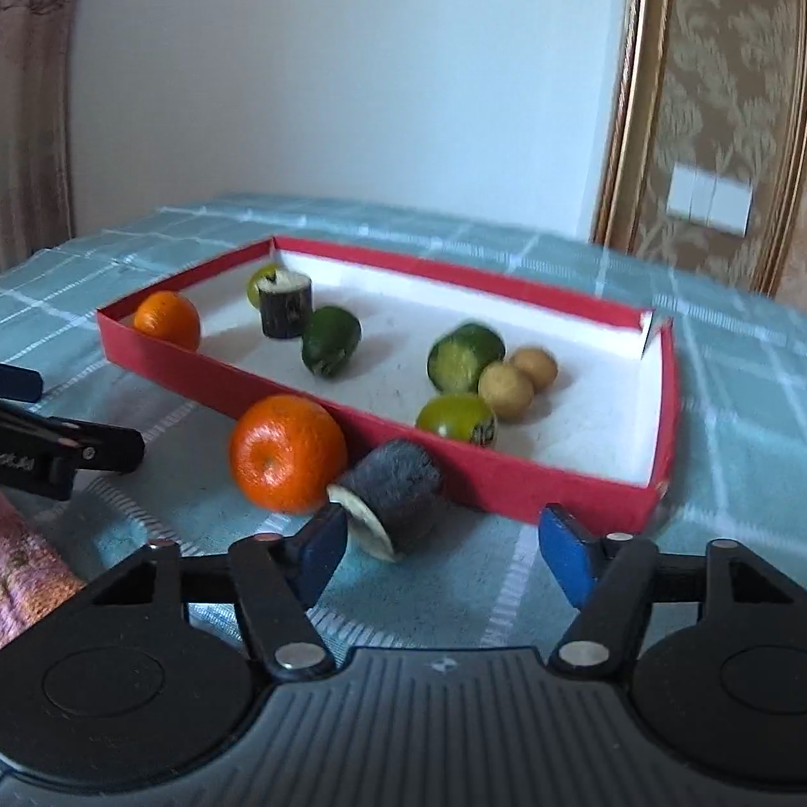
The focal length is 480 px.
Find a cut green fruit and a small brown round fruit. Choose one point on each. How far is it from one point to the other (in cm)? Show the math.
Cut green fruit: at (335, 329), depth ~ 24.6 cm
Small brown round fruit: at (503, 388), depth ~ 22.5 cm
Offset across the image ~ 9.0 cm
Depth offset = 24.6 - 22.5 = 2.1 cm
Straight-line distance = sqrt(offset across the image**2 + depth offset**2) = sqrt(9.0**2 + 2.1**2) = 9.2 cm
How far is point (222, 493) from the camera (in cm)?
17.7
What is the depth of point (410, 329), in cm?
31.0
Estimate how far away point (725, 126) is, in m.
0.65
